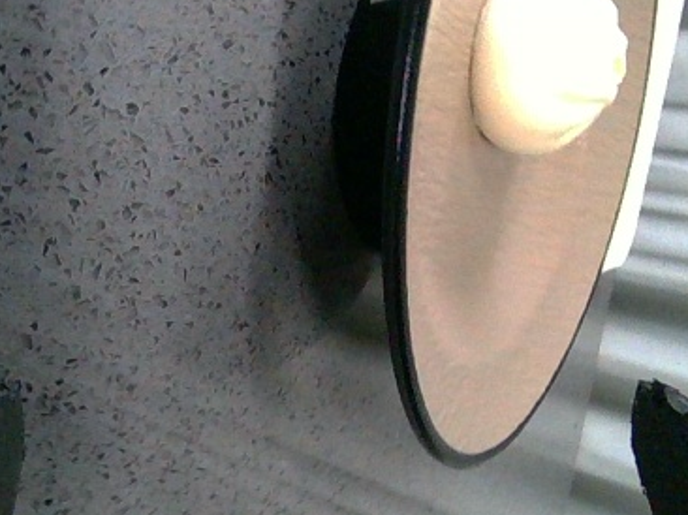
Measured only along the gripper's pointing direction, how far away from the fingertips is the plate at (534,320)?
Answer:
15.7 centimetres
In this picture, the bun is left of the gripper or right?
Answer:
Right
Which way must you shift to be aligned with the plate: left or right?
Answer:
Right
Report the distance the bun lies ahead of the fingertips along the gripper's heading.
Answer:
13.6 centimetres
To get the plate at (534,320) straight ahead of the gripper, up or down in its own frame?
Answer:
Down
